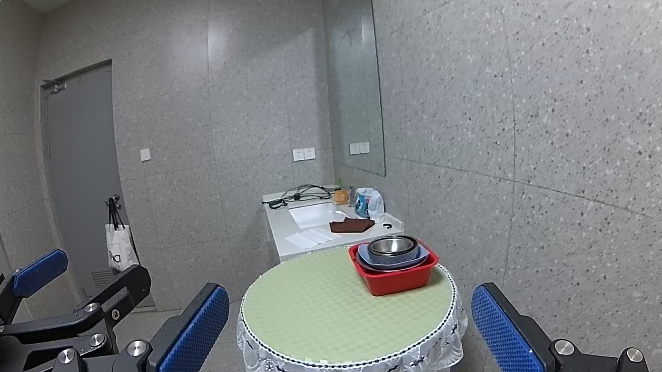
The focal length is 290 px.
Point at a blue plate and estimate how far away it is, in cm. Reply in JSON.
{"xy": [363, 255], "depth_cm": 78.7}
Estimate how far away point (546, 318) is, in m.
0.622
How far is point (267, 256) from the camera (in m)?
2.353
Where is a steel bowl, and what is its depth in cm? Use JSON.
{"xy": [392, 249], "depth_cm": 80.2}
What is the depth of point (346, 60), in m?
1.765
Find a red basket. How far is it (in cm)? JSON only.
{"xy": [387, 283], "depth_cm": 71.7}
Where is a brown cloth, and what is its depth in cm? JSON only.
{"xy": [350, 225], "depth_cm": 148.3}
